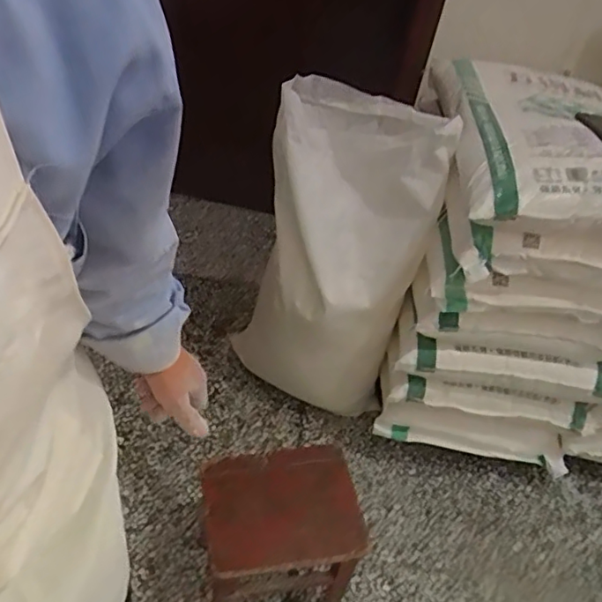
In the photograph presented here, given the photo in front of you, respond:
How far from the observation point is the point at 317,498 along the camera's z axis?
102.5 centimetres

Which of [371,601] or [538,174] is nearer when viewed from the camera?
[538,174]

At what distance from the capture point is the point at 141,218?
13.71 inches

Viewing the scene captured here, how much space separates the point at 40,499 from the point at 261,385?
3.588ft

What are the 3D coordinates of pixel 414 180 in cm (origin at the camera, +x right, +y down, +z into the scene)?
(21.6, -23.0, 110.2)

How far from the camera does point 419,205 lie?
3.651 ft

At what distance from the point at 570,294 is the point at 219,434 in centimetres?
85.9

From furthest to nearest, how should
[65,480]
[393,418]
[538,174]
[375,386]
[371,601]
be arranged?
[375,386]
[393,418]
[371,601]
[538,174]
[65,480]

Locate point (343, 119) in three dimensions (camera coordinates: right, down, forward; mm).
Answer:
(81, -350, 1115)

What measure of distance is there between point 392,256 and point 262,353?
478mm

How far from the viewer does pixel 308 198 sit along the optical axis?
115.7 centimetres

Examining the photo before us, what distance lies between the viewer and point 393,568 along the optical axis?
4.110ft

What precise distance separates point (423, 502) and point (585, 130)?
0.892 metres

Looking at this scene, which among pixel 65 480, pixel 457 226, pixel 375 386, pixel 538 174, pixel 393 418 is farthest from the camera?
pixel 375 386

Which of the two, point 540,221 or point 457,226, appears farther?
point 457,226

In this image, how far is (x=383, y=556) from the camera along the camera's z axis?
4.159ft

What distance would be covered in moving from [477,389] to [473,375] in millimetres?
42

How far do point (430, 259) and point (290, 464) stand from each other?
1.558 ft

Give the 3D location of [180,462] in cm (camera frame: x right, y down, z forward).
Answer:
(-28.4, 38.0, 136.2)

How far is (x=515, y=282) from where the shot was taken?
1056 millimetres

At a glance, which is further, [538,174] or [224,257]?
[224,257]

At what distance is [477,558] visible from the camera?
4.240ft

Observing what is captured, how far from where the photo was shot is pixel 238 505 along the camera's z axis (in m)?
1.010
